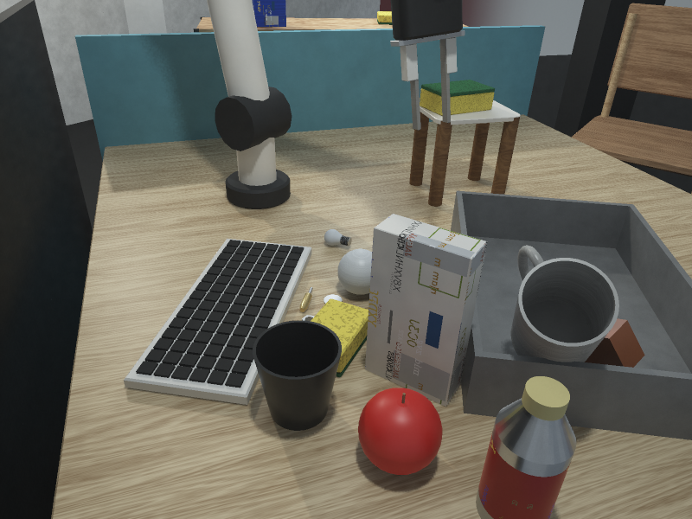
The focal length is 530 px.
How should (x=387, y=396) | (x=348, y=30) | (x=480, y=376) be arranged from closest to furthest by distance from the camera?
(x=387, y=396)
(x=480, y=376)
(x=348, y=30)

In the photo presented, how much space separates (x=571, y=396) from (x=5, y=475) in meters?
0.555

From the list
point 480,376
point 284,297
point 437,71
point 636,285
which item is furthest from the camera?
point 437,71

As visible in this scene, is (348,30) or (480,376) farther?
(348,30)

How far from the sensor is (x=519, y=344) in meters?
0.519

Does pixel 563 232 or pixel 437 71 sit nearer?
pixel 563 232

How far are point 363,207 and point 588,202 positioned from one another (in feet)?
1.173

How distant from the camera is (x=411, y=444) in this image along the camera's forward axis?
1.408 feet

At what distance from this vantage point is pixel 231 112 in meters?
0.836

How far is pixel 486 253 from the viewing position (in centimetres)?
79.5

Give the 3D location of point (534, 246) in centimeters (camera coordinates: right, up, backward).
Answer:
(29.0, 2.1, -81.7)

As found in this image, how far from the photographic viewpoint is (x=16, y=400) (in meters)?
0.583

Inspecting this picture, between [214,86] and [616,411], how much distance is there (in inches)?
39.33

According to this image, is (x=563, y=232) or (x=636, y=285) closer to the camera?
(x=636, y=285)

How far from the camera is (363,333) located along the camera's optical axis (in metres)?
0.602

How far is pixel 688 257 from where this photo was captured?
2.646 feet

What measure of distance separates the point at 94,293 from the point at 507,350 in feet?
1.702

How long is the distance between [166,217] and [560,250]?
2.060 feet

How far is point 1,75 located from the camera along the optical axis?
0.711m

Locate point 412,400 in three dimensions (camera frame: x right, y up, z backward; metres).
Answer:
(0.056, -0.120, -0.450)

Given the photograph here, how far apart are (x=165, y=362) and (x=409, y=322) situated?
25.9 centimetres

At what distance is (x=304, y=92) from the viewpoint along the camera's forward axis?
1.226 m

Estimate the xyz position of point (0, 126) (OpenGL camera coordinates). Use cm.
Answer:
(-44.0, 16.9, -67.4)
